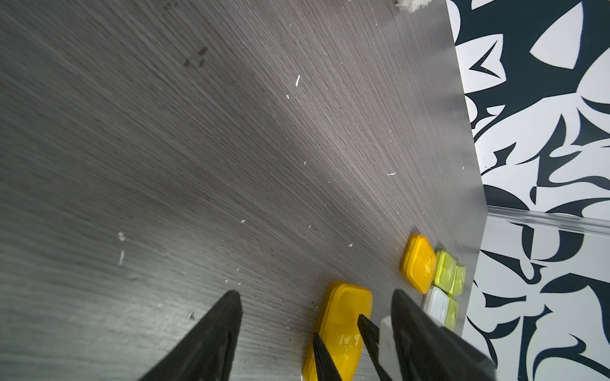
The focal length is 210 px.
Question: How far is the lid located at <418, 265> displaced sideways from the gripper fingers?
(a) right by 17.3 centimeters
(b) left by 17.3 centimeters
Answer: a

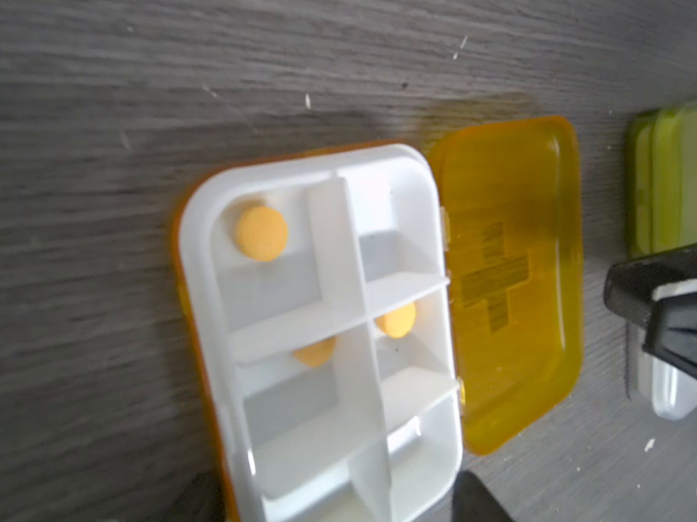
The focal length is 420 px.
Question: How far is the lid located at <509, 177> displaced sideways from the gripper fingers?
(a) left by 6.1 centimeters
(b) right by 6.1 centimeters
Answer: b

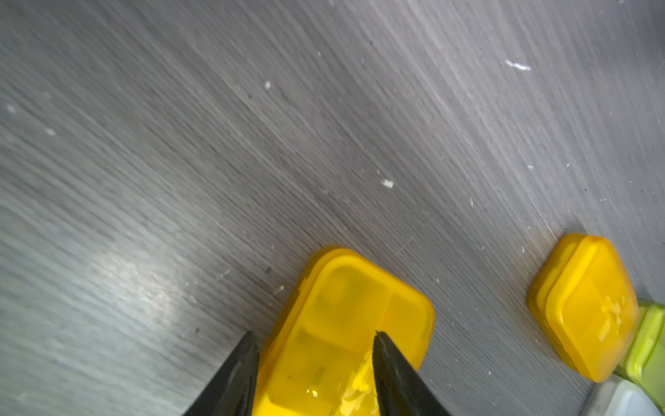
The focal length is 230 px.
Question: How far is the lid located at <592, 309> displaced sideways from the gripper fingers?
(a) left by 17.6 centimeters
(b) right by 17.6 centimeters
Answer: b

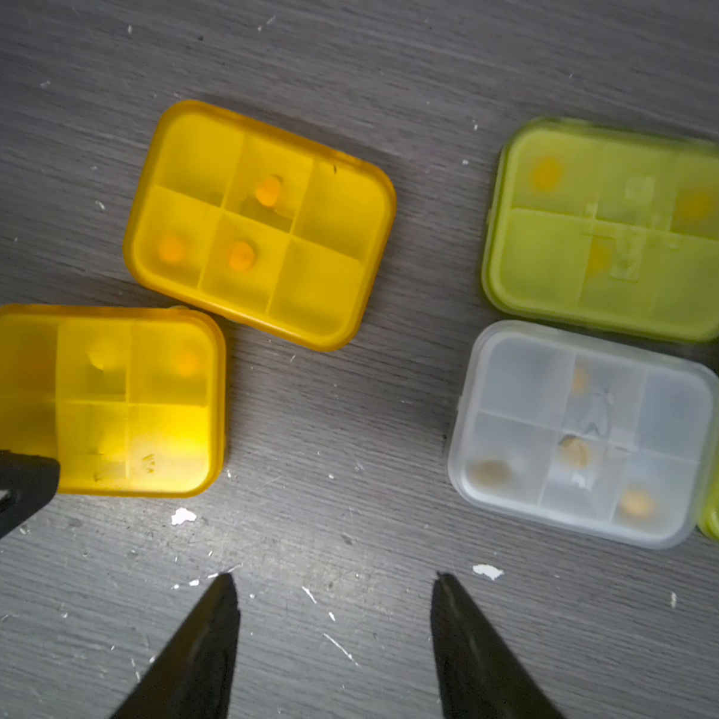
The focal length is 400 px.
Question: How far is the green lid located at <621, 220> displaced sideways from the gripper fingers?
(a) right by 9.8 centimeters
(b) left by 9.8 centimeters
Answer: a

